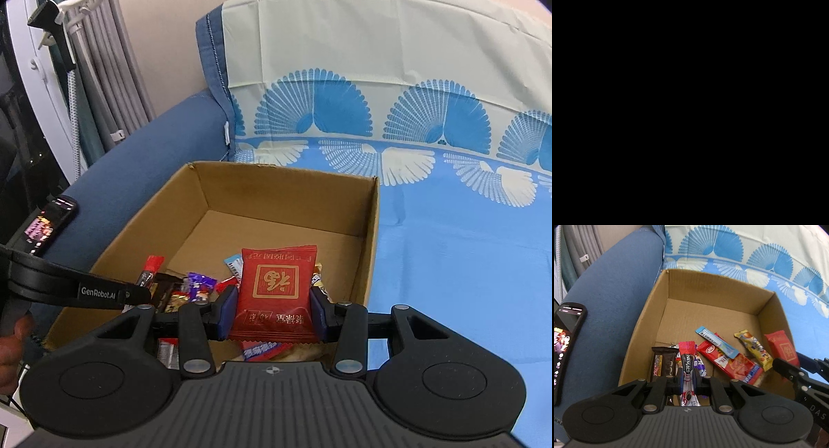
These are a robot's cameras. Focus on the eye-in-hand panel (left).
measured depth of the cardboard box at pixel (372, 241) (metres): 0.224
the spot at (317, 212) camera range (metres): 0.351
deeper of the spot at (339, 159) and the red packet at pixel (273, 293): spot at (339, 159)
